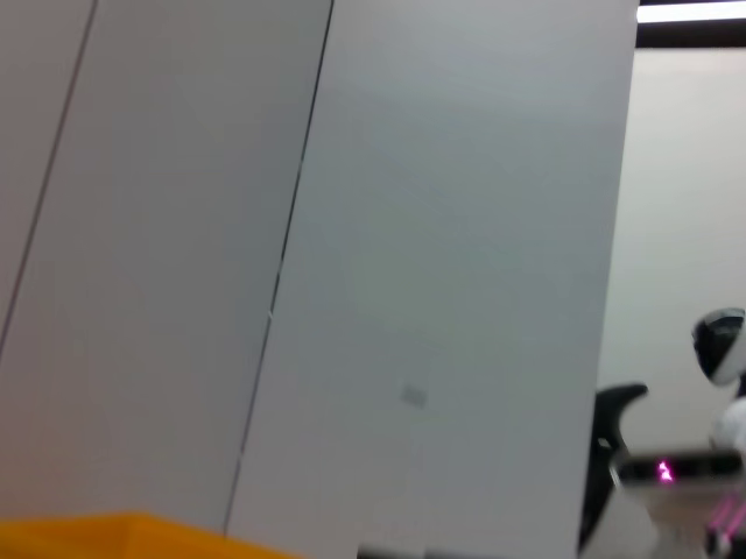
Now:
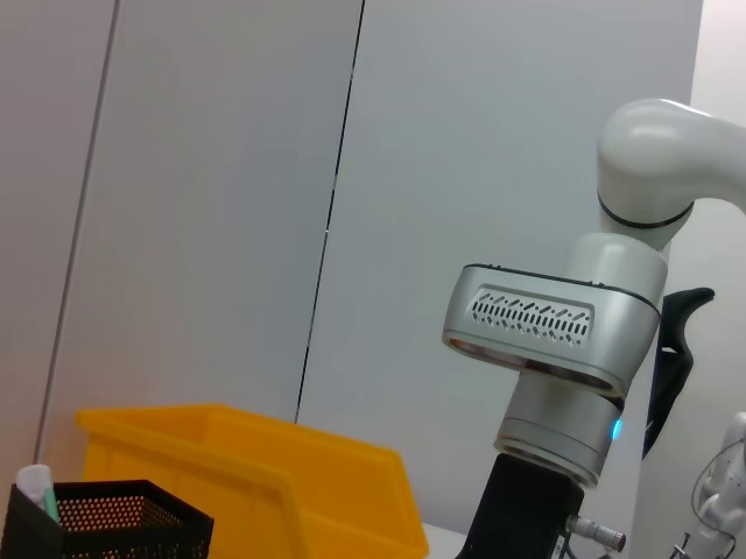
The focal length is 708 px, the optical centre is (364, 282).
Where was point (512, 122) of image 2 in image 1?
[449, 228]
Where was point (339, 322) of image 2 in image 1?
[276, 420]
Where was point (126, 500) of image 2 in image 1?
out of view
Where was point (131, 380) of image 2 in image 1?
[49, 488]
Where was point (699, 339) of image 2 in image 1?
[635, 433]
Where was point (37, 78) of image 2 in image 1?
out of view
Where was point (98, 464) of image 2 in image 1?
out of view
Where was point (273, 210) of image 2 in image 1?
[211, 307]
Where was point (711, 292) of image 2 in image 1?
[644, 388]
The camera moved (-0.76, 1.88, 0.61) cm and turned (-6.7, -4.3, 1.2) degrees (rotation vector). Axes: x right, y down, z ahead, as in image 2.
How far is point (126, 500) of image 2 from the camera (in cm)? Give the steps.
In image 1: out of view, so can't triangulate
Depth: about 38.8 cm
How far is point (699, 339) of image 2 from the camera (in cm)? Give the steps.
In image 1: (635, 433)
Lens distortion: small
Corrected for the turn = (635, 433) rotated by (6.7, 4.3, -1.2) degrees = (695, 345)
Disparity in y = 345 - 339 = 6 px, too small to triangulate
Depth: about 226.1 cm
